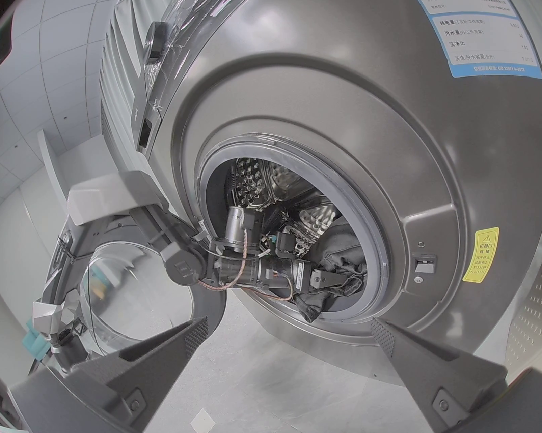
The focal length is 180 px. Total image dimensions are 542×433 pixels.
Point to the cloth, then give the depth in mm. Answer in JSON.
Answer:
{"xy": [348, 269], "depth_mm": 279}

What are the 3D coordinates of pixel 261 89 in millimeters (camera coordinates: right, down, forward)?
(-10, -107, 130)

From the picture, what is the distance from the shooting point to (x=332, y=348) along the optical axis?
32.4 cm

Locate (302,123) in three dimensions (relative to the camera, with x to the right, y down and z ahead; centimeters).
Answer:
(2.4, -7.4, 12.9)

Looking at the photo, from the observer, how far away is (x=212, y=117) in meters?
0.18

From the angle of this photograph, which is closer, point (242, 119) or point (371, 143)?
point (371, 143)

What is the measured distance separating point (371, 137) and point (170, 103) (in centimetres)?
24.7

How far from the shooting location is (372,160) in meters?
0.11

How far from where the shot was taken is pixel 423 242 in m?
0.11

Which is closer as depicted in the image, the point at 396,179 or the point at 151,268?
the point at 396,179

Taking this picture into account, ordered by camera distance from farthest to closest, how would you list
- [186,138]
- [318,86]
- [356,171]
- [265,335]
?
[265,335]
[186,138]
[356,171]
[318,86]

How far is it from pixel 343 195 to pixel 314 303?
216 mm

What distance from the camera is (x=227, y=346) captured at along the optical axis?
2.104 feet

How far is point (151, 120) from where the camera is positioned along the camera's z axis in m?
0.26

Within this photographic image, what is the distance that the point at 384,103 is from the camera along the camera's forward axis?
3.27 inches

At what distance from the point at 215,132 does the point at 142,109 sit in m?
0.19

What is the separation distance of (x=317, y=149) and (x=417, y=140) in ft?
0.24

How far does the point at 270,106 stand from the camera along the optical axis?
137 millimetres
